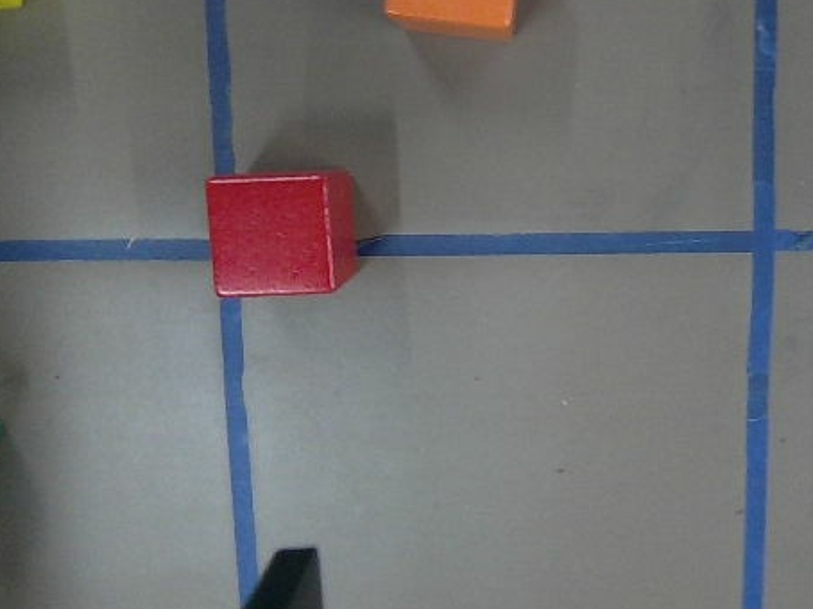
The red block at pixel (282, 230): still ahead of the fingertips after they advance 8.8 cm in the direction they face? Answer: yes
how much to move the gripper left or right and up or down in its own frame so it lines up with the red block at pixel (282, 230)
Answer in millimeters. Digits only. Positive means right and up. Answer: -103, 55
